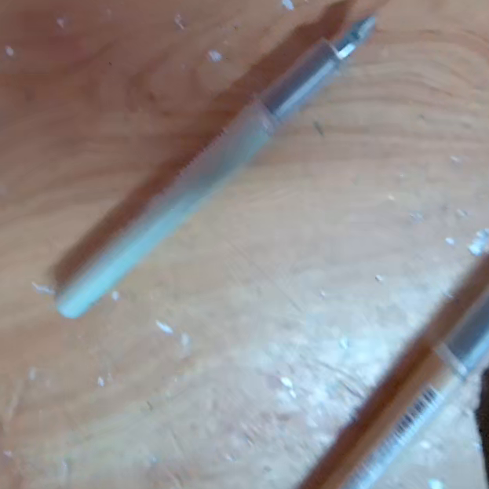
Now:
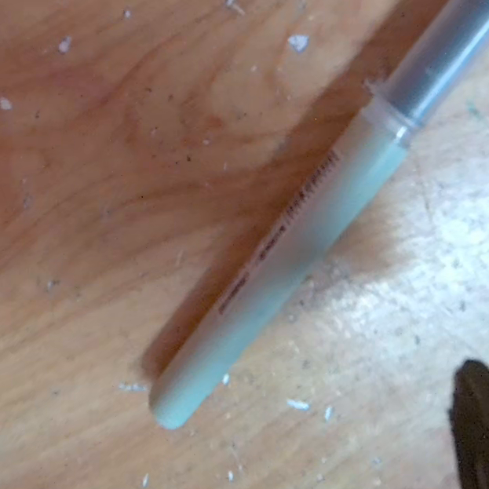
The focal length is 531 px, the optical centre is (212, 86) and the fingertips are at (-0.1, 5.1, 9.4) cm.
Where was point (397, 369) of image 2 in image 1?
[240, 312]
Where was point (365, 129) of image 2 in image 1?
[245, 120]
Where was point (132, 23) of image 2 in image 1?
[109, 18]
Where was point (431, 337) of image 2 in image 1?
[267, 290]
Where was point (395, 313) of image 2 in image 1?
[245, 266]
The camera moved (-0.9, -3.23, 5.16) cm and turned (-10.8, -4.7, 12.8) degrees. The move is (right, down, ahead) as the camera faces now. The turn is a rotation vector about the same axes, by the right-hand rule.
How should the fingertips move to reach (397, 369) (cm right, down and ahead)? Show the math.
In image 1: (240, 312)
Lens distortion: small
Corrected for the turn = (240, 312) rotated by (10.8, 4.7, -12.8) degrees = (317, 188)
Disparity in y = 188 - 369 = -181 px
Pixels from centre = 188 - 86 = 102 px
Depth = (focal length * move down - pixels from centre * move ahead) / disparity = (531 * (-3.23) - 102 * 5.16) / (-181) = (-1715.13 - 526.32) / (-181) = -2241.45 / (-181) = 12.4 cm
Right of the camera: about 4.3 cm
Down from the camera: about 6.2 cm
Offset = (right, down, depth) - fingertips = (4.3, 6.2, 12.4) - (-0.1, 5.1, 9.4) = (4.4, 1.1, 3.0) cm
Between the fingers? no
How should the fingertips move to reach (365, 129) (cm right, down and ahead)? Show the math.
In image 1: (245, 120)
Lens distortion: small
Corrected for the turn = (245, 120) rotated by (10.8, 4.7, -12.8) degrees = (285, 7)
Disparity in y = 7 - 129 = -122 px
Pixels from centre = 7 - 86 = -79 px
Depth = (focal length * move down - pixels from centre * move ahead) / disparity = (531 * (-3.23) - (-79) * 5.16) / (-122) = (-1715.13 - (-407.64)) / (-122) = -1307.49 / (-122) = 10.7 cm
Right of the camera = (x - centre x) * depth / focal length = (365 - 212) * 10.7 / 531 = 3.1 cm
Down from the camera = (y - centre y) * depth / focal length = (129 - 86) * 10.7 / 531 = 0.9 cm
Offset = (right, down, depth) - fingertips = (3.1, 0.9, 10.7) - (-0.1, 5.1, 9.4) = (3.2, -4.2, 1.3) cm
Between the fingers? no
